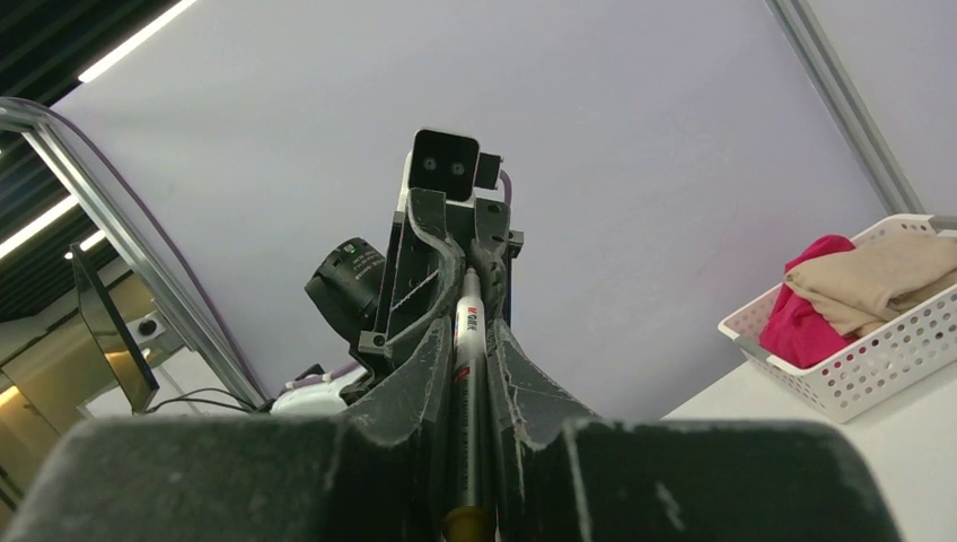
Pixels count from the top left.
> Depth estimate for the marker, please. In cm, please.
The depth is 8.3 cm.
